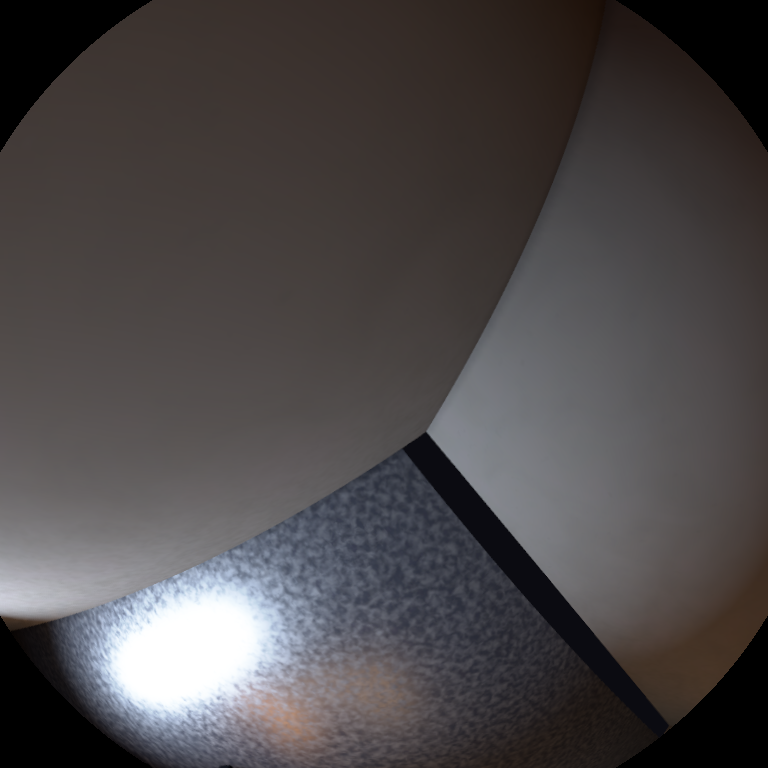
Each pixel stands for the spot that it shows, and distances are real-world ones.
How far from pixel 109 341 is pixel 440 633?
1.700 m

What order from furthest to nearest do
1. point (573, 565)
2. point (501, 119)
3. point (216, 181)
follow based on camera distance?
point (573, 565) → point (501, 119) → point (216, 181)

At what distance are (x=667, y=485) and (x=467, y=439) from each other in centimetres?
98.7

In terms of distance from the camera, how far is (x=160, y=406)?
31.1 centimetres

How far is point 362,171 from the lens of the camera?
256 millimetres

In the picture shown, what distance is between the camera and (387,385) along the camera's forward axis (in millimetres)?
773

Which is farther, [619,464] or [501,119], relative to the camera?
[619,464]

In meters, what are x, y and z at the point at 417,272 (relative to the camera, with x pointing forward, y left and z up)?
(0.473, -0.063, 0.208)

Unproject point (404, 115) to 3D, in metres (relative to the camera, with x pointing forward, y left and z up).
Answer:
(0.211, -0.025, 0.325)

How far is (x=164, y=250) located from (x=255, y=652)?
1711 millimetres

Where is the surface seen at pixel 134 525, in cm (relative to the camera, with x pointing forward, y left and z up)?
(43.4, 67.5, -38.3)

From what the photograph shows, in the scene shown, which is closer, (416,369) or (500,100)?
(500,100)

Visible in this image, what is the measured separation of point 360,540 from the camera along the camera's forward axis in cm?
126.0

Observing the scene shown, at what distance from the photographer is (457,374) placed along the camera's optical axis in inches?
45.27

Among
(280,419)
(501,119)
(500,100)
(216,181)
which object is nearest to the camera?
(216,181)

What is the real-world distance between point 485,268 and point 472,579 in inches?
59.32

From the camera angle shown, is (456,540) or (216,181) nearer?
(216,181)

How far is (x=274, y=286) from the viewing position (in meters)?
0.316

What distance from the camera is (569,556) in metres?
0.958

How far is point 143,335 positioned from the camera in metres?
0.227

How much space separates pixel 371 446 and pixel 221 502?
663 mm

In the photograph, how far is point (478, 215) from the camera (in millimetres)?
437

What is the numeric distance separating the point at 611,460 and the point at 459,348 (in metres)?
0.683
